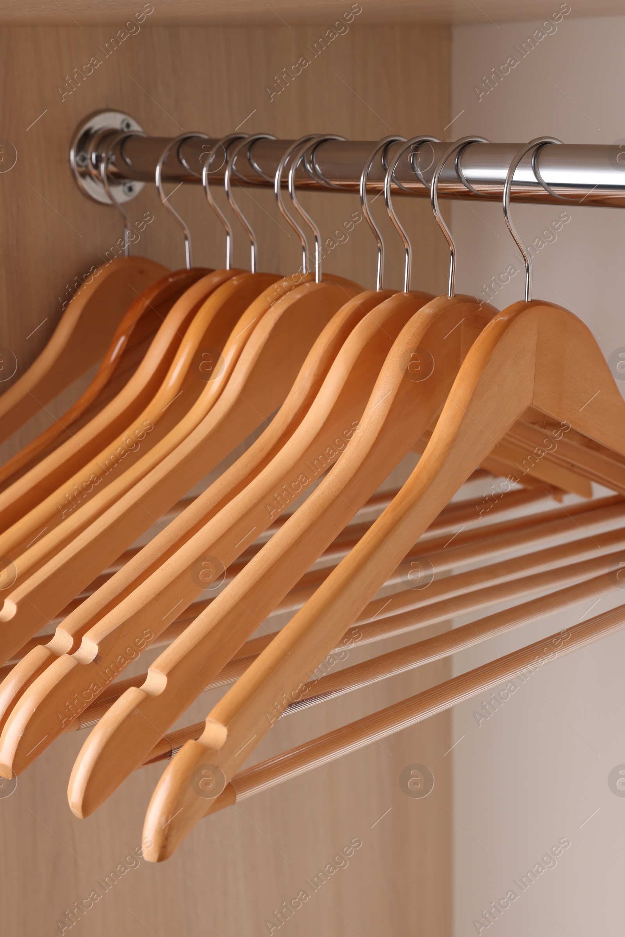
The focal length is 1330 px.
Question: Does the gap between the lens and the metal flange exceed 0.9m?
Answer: Nope

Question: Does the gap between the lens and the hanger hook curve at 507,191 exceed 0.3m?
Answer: Yep

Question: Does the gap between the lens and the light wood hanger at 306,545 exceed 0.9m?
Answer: Nope

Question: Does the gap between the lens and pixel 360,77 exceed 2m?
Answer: Nope

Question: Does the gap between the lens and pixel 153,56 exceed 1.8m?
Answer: Nope

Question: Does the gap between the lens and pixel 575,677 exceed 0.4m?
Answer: Yep

